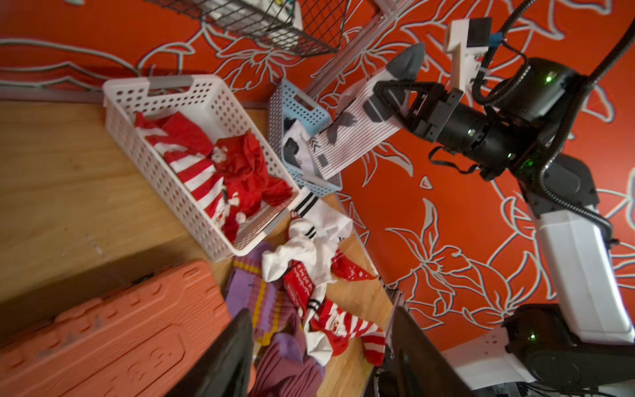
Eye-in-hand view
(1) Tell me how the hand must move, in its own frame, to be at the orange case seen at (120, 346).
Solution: Left by 21.0 centimeters / down by 15.2 centimeters / forward by 7.7 centimeters
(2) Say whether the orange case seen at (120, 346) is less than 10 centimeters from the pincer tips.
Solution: No
